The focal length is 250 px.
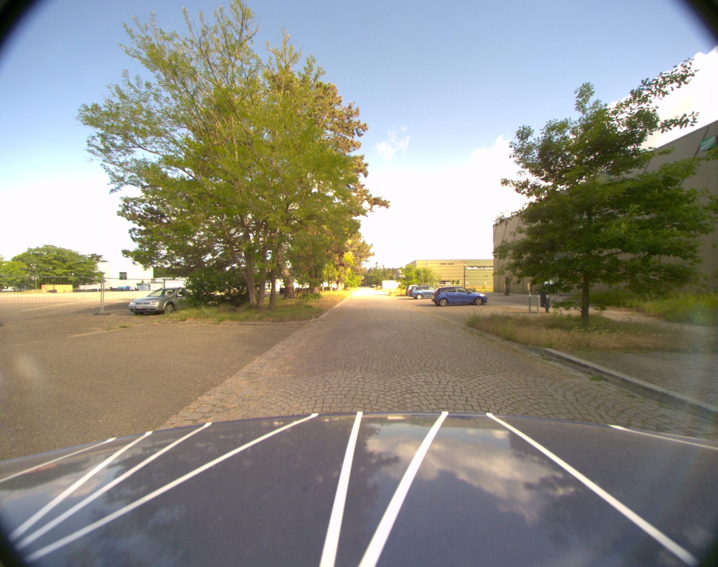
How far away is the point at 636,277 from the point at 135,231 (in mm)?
23950

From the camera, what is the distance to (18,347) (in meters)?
7.19

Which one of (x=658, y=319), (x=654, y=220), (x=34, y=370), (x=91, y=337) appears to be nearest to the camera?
(x=34, y=370)

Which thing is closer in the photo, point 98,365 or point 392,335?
point 98,365

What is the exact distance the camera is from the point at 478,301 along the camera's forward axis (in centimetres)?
1855

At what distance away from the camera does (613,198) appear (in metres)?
5.91

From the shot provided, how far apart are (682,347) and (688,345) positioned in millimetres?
268

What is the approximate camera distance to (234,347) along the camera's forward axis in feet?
23.2

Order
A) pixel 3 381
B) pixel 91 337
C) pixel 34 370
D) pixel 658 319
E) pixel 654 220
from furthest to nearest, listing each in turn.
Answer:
pixel 658 319 > pixel 91 337 > pixel 654 220 > pixel 34 370 > pixel 3 381

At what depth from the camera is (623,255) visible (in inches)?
226

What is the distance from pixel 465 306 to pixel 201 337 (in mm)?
16736

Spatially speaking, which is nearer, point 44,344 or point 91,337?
point 44,344

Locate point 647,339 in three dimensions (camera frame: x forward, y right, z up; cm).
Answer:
(663, 755, -139)

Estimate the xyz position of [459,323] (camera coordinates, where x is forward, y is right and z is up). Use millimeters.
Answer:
(11419, 4481, -1681)

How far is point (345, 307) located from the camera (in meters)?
18.7

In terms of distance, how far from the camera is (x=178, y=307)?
1420 centimetres

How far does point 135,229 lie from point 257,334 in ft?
46.3

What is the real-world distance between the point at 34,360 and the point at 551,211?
565 inches

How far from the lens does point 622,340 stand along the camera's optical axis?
5.62 m

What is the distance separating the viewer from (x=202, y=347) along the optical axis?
6999 mm

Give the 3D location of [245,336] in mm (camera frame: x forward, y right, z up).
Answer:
(8481, -3885, -1680)

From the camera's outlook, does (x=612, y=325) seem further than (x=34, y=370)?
Yes

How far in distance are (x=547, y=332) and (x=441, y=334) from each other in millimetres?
3384
